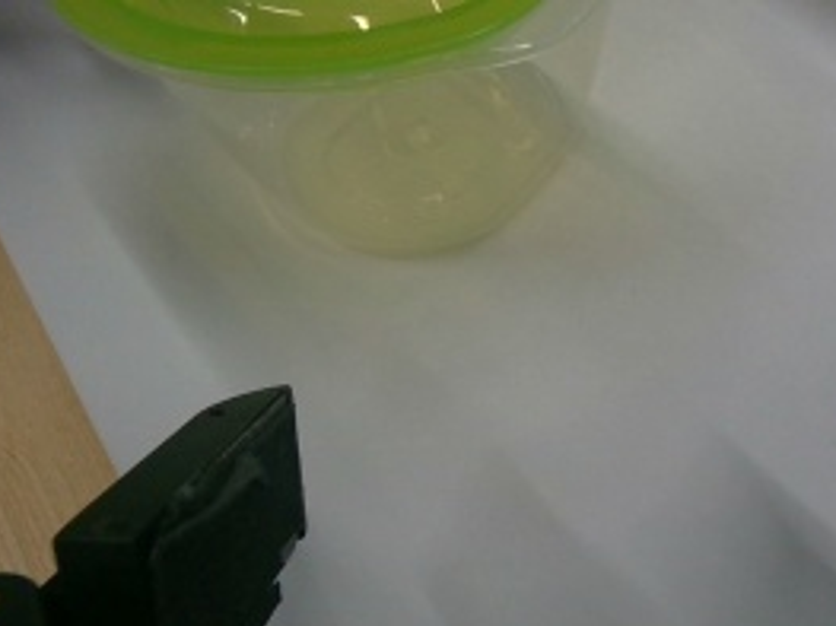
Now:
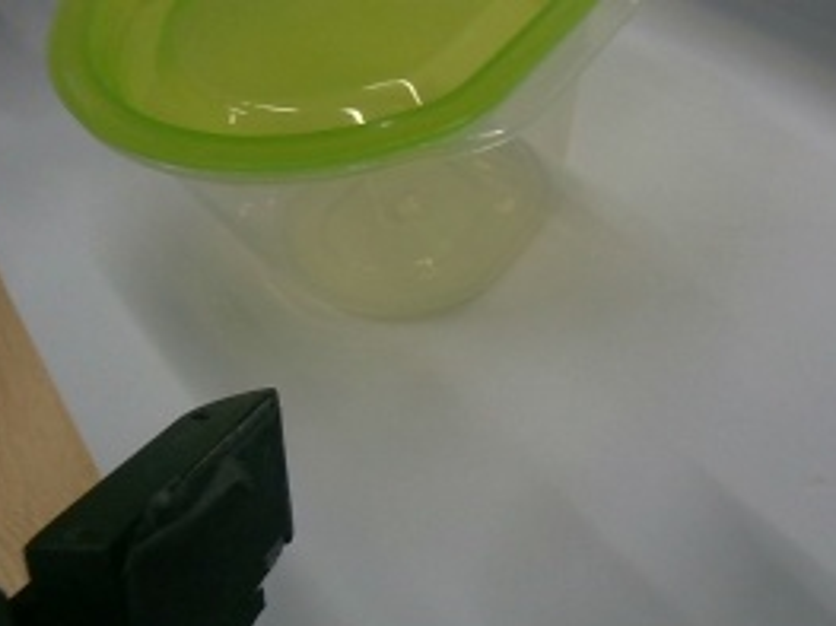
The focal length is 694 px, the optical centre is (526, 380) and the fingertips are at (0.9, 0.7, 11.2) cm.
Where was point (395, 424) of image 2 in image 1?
[401, 373]
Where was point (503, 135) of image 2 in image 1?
[531, 49]
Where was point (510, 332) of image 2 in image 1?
[524, 276]
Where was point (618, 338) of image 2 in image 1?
[639, 289]
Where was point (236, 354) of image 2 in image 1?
[233, 290]
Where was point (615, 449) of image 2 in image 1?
[634, 409]
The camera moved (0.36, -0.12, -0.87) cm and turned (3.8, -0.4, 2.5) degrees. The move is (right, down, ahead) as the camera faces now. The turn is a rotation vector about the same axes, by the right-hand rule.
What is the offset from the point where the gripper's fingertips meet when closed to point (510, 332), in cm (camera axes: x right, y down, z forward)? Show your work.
Match in image 1: (524, 276)
Lens distortion: small
Without the rotation = (524, 276) rotated by (-3.8, 0.4, -2.5) degrees = (525, 323)
Disparity in x = 525 - 510 = 15 px
Pixels from centre = 525 - 526 = -1 px
Depth = (focal length * move right - pixels from centre * move ahead) / disparity = (694 * 0.36 - (-1) * (-0.87)) / 15 = (249.84 - 0.87) / 15 = 248.97 / 15 = 16.6 cm
Right of the camera = (x - centre x) * depth / focal length = (510 - 526) * 16.6 / 694 = -0.4 cm
Down from the camera = (y - centre y) * depth / focal length = (332 - 380) * 16.6 / 694 = -1.1 cm
From the fingertips = (right, down, depth) - fingertips = (-0.4, -1.1, 16.6) - (0.9, 0.7, 11.2) = (-1.3, -1.8, 5.4) cm
Between the fingers? no
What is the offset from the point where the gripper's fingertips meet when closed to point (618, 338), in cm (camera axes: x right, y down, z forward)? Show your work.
Match in image 1: (639, 289)
Lens distortion: small
Without the rotation = (639, 289) rotated by (-3.8, 0.4, -2.5) degrees = (640, 330)
Disparity in x = 640 - 618 = 22 px
Pixels from centre = 640 - 526 = 114 px
Depth = (focal length * move right - pixels from centre * move ahead) / disparity = (694 * 0.36 - 114 * (-0.87)) / 22 = (249.84 - (-99.18)) / 22 = 349.02 / 22 = 15.9 cm
Right of the camera = (x - centre x) * depth / focal length = (618 - 526) * 15.9 / 694 = 2.1 cm
Down from the camera = (y - centre y) * depth / focal length = (338 - 380) * 15.9 / 694 = -1.0 cm
From the fingertips = (right, down, depth) - fingertips = (2.1, -1.0, 15.9) - (0.9, 0.7, 11.2) = (1.2, -1.7, 4.7) cm
Between the fingers? no
